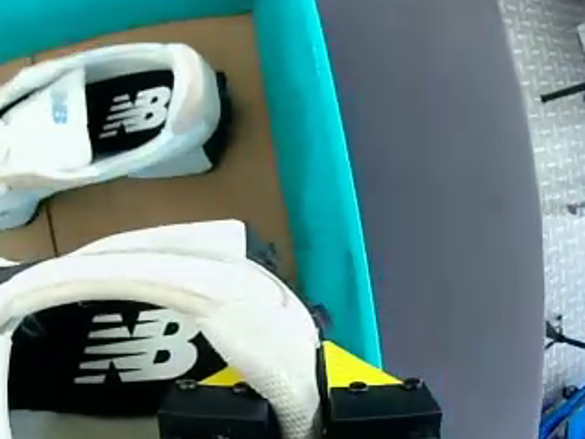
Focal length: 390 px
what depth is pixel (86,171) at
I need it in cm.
The depth is 21.0 centimetres.

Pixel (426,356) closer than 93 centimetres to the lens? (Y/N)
Y

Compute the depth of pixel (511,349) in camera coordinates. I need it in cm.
Approximately 41.8 centimetres.

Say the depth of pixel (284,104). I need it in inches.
10.9 inches or so.

